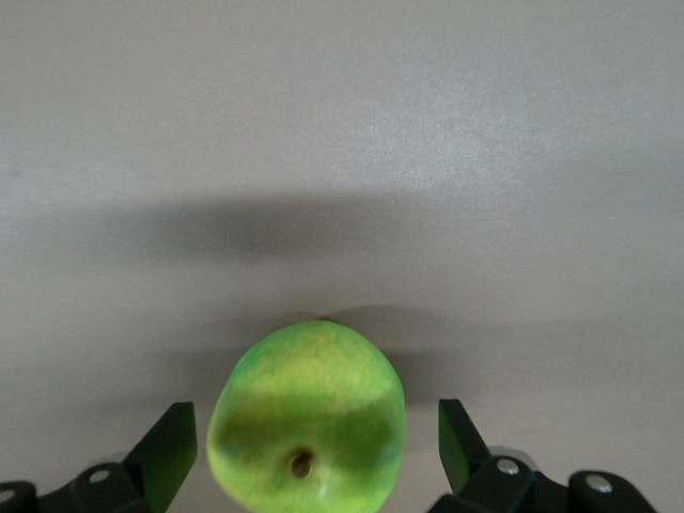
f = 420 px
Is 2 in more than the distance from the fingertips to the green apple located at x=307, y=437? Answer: yep
